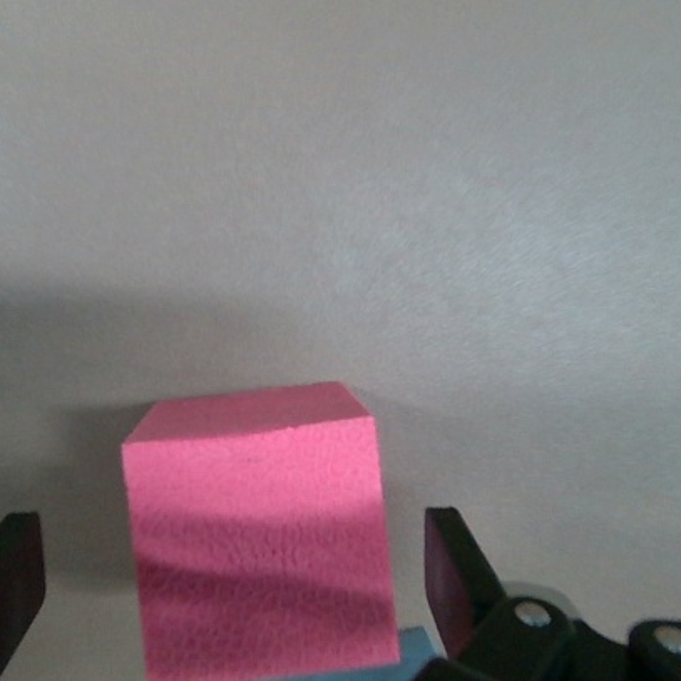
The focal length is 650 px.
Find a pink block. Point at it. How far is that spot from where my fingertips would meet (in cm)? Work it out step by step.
Where the fingertips would meet: pixel (235, 517), depth ≈ 16.4 cm
Pink block: pixel (258, 514), depth ≈ 15.2 cm
Ahead = object depth - fingertip depth = 15.2 - 16.4 = -1.2 cm
Right of the fingertips ≈ 0.6 cm
Down from the fingertips ≈ -0.5 cm
Distance = √(ahead² + right² + down²) = √((-1.2)² + 0.6² + (-0.5)²) = 1.4 cm
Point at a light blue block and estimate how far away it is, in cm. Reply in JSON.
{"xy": [417, 651], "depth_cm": 20.9}
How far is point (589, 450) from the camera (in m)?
0.215
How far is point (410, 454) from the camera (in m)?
0.213
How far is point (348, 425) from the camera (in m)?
0.154
